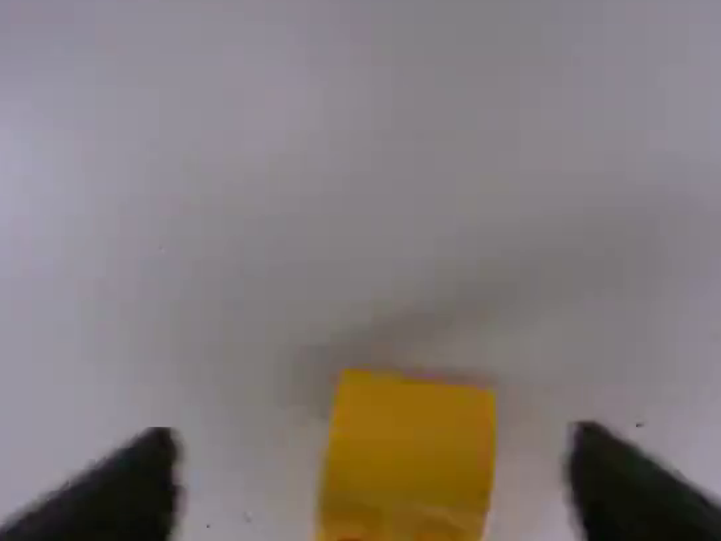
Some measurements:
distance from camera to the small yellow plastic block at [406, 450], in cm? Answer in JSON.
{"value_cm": 9.2}
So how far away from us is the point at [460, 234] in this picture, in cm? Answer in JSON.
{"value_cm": 9.3}
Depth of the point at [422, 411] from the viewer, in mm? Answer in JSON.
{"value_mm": 96}
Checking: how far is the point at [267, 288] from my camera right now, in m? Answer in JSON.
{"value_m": 0.101}
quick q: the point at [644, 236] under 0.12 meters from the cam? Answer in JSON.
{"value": true}
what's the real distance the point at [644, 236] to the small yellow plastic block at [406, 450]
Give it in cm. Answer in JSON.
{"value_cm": 5.7}
